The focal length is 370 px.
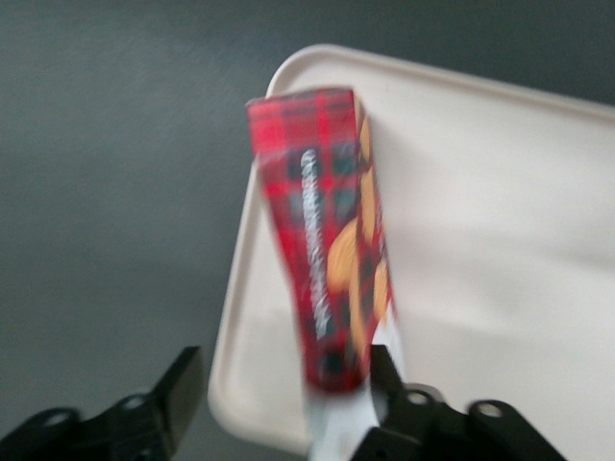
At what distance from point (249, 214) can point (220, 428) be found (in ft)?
0.533

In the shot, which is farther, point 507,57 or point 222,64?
point 222,64

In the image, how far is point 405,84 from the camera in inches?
8.46

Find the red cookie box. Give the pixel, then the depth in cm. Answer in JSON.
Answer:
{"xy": [322, 241], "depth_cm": 15.8}

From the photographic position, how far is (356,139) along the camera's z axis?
15.6 cm

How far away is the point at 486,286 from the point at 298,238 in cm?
13.8

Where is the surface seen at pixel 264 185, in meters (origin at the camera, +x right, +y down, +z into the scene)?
(-0.020, -0.021, 0.161)

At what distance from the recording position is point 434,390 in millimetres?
246

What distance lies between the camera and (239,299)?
0.254 m

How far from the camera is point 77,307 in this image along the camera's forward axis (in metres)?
0.268

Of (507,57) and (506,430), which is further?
(507,57)

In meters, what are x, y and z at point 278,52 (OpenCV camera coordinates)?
(-0.019, -0.111, 0.224)

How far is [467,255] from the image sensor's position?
0.751ft

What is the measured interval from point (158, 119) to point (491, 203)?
0.215 meters

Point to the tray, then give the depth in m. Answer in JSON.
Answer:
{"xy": [500, 241], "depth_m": 0.226}

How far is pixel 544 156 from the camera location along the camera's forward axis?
0.213m

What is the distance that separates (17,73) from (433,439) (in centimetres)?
31.1

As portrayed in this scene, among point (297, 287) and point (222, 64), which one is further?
point (222, 64)

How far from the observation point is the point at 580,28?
20.2 centimetres
